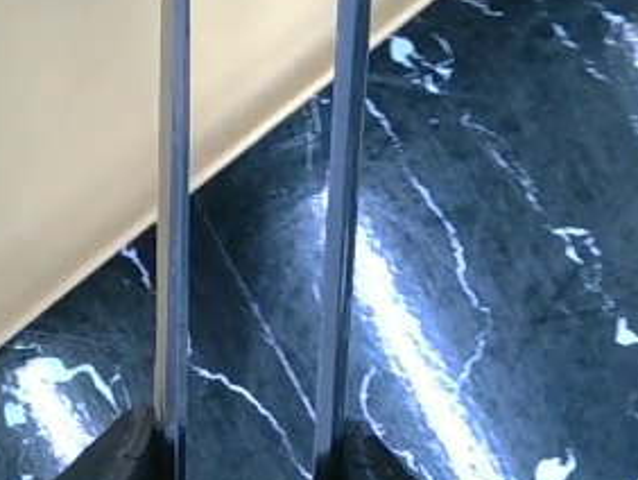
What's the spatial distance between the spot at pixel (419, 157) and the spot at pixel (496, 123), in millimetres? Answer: around 23 millimetres
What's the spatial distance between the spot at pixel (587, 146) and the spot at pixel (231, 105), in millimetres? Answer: around 99 millimetres
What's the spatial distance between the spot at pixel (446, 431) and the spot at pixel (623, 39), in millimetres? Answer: around 119 millimetres
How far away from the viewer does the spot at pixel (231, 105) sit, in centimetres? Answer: around 23.7 centimetres
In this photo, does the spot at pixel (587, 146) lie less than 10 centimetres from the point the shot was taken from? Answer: no
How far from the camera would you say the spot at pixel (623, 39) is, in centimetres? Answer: around 25.1 centimetres
